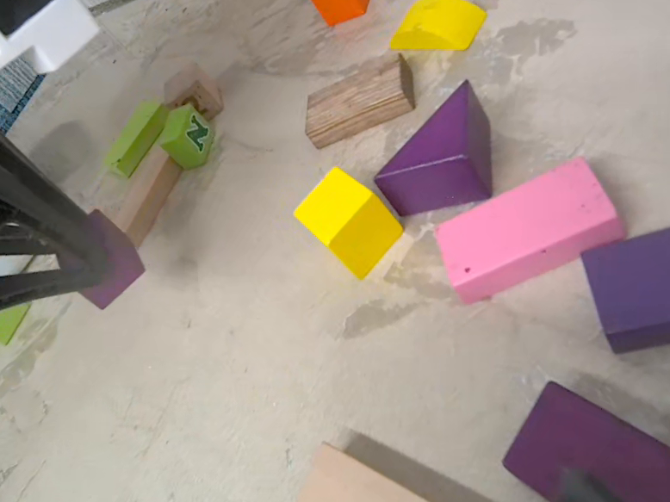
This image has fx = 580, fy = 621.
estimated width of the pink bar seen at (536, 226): 3.1 cm
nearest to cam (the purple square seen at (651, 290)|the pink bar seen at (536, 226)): The purple square
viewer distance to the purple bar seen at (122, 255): 29.3 cm
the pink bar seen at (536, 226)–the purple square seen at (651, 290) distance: 4.3 cm
